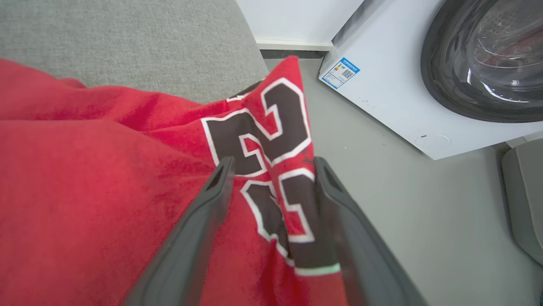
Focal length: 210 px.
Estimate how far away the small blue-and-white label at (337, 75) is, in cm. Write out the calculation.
Physical size: about 10.9 cm
Opposite edges: (328, 84), (352, 63)
Size in the image = sqrt((352 - 328)^2 + (84 - 63)^2) = 32 px
Distance = focal length * physical size / size in the image = 210 * 10.9 / 32 = 71.5 cm
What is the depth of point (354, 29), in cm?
63.9
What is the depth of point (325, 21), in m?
0.631
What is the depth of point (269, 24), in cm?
56.2
